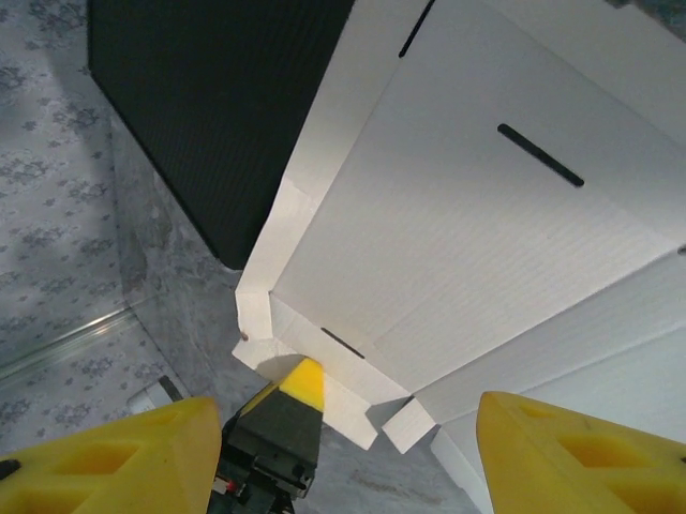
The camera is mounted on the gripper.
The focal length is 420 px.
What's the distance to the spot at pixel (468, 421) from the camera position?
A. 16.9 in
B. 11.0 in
B
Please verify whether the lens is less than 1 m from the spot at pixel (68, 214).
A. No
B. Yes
B
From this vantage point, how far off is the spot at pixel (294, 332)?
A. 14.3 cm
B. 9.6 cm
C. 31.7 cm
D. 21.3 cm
C
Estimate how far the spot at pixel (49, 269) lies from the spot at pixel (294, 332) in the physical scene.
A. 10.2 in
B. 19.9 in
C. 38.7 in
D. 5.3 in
B
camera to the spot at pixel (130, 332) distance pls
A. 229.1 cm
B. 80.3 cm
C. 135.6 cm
B
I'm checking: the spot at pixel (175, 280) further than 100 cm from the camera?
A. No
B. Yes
A
